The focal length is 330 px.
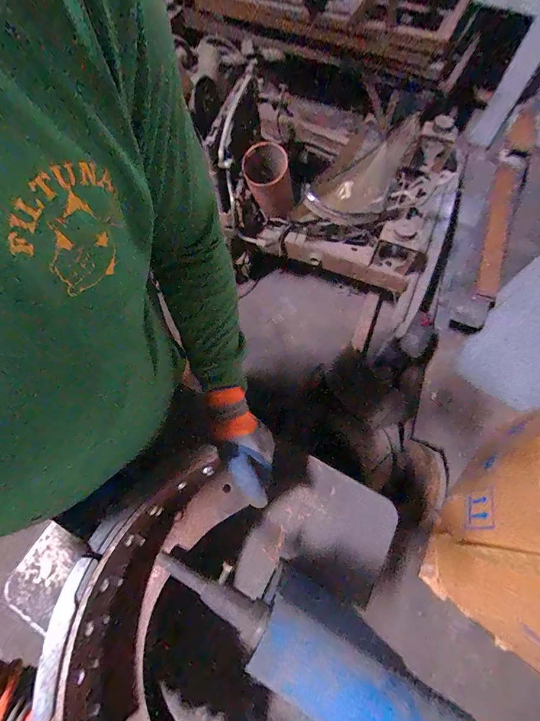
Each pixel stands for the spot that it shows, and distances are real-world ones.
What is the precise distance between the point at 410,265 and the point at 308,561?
3.476ft

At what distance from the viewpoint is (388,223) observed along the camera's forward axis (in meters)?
1.16

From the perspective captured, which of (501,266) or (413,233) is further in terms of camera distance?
(501,266)

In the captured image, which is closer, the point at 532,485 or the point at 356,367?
the point at 532,485

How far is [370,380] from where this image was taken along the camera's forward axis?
1.36 m

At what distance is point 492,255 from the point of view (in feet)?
4.43

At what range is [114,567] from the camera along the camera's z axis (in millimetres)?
343

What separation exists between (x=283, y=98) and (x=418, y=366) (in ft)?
4.46

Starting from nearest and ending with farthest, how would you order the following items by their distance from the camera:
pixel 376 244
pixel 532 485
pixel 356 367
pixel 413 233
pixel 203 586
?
pixel 203 586 < pixel 532 485 < pixel 413 233 < pixel 376 244 < pixel 356 367

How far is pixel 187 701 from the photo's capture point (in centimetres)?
45.1

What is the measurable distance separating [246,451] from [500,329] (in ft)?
4.11

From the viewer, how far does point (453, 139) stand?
4.557 feet

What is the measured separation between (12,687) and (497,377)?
1.54 metres

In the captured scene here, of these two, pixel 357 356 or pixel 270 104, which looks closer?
pixel 357 356

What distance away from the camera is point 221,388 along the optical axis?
1.443 feet

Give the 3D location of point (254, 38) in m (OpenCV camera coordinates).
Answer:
(-0.062, -1.324, 1.365)

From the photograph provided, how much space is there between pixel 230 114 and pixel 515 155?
1.29 meters

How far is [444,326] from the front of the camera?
56.22 inches

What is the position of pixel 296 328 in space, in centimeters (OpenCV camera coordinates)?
(12.2, -14.6, 150.1)

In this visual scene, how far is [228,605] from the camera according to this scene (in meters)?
0.35

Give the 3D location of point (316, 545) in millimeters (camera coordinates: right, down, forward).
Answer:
(73, 290, 520)

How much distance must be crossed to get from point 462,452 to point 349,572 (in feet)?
3.64

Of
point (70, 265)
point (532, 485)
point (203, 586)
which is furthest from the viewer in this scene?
point (532, 485)
